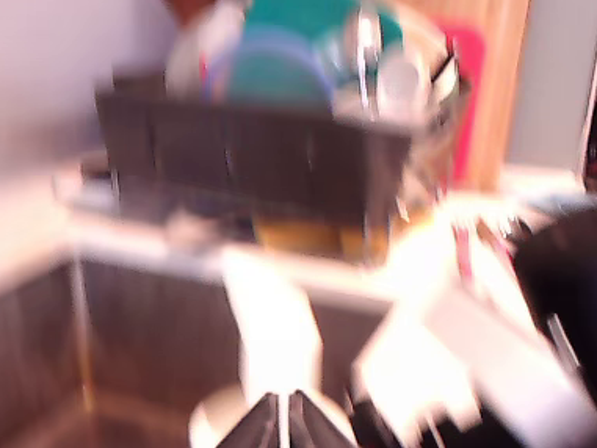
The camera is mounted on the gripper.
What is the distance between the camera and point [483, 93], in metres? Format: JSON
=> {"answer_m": 1.121}
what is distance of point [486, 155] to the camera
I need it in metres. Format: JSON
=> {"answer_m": 1.105}
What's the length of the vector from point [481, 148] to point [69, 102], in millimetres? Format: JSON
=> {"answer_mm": 617}
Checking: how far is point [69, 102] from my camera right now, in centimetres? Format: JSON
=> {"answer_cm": 88.2}
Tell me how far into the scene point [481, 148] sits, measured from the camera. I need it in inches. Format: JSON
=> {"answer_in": 44.2}
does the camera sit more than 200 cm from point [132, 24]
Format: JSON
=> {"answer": false}
